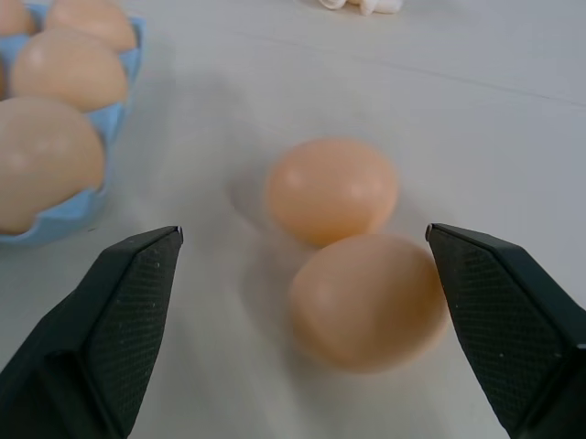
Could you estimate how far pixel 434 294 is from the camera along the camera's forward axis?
92 mm

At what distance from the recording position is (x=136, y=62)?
0.615 ft

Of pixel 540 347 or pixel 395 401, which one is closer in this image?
pixel 540 347

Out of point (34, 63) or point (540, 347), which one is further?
point (34, 63)

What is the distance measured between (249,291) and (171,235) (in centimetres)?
4.3

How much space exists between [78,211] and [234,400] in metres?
0.078

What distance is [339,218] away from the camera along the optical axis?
0.402 ft

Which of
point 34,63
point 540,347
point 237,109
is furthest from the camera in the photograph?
point 237,109

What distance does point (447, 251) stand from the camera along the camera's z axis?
90 mm

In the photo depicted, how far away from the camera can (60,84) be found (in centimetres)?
14.2

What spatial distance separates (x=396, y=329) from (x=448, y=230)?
28 millimetres

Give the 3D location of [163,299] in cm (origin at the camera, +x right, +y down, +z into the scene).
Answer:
(-3.1, 2.0, 8.9)

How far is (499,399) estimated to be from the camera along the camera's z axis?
69 mm

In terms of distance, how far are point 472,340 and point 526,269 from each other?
2.0 centimetres

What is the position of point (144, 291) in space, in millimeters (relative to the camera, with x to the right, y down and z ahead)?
(-30, 16, 76)

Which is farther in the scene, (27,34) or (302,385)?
(27,34)

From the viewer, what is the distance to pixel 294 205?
0.128 metres

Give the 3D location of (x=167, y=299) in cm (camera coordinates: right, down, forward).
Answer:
(-3.1, 2.1, 9.2)

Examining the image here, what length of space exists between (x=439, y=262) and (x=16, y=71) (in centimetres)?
17.0

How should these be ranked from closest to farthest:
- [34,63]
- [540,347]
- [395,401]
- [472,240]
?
1. [540,347]
2. [472,240]
3. [395,401]
4. [34,63]

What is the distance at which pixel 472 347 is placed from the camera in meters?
0.078

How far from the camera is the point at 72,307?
60 mm

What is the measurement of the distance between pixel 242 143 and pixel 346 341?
4.88 inches
